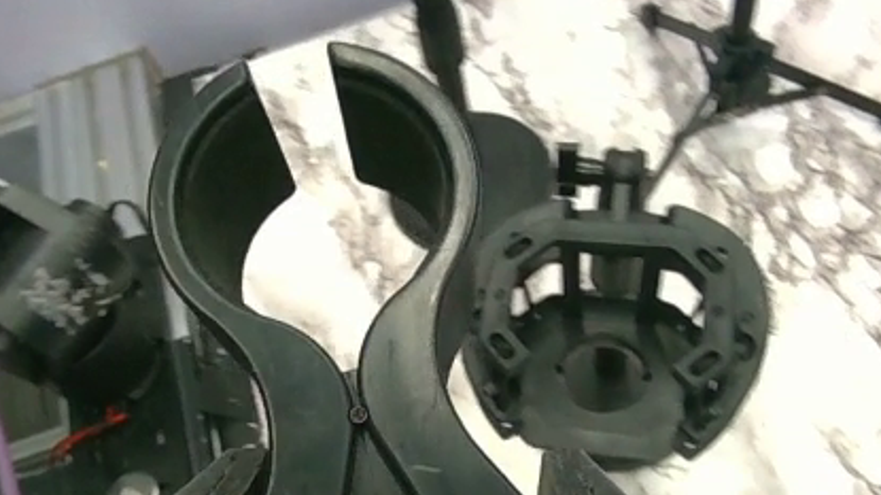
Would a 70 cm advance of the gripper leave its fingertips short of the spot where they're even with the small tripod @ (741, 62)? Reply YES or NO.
NO
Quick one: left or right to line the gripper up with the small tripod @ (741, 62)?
right
